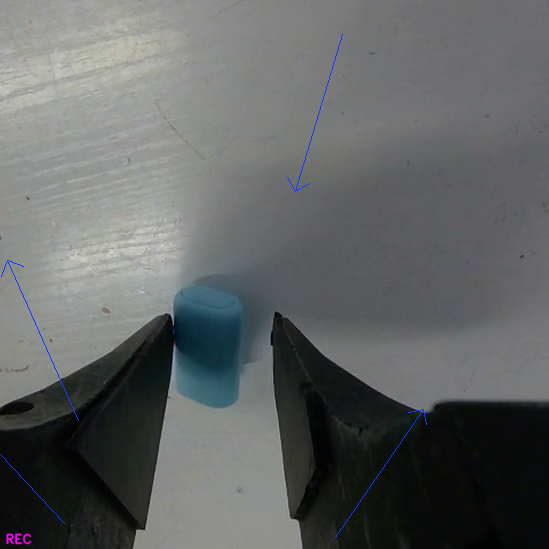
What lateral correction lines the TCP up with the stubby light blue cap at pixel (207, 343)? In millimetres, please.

left 4 millimetres

